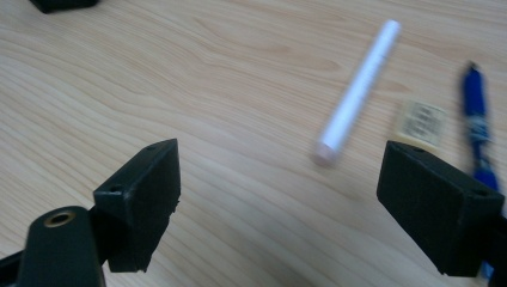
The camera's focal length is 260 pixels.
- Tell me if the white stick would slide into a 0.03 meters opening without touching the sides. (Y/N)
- Y
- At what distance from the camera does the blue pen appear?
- about 0.164 meters
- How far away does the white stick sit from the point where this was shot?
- about 0.147 meters
